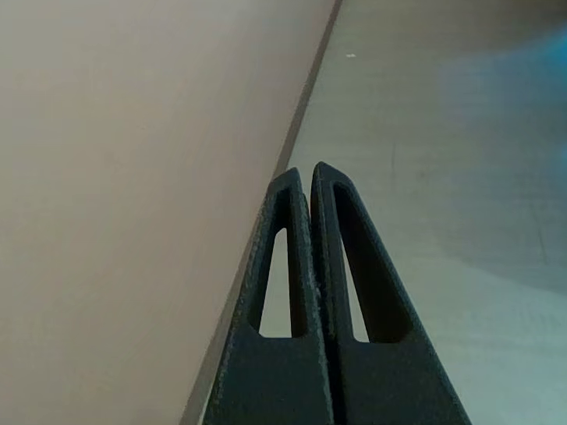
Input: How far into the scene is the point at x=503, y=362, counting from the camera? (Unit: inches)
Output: 33.2 inches
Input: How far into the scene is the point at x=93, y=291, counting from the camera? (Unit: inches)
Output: 21.2 inches
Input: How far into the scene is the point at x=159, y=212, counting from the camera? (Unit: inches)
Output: 26.7 inches
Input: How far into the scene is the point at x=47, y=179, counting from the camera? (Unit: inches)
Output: 18.1 inches
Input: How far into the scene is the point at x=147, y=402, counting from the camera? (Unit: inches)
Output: 26.1 inches
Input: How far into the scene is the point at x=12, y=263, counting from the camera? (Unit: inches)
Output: 16.5 inches
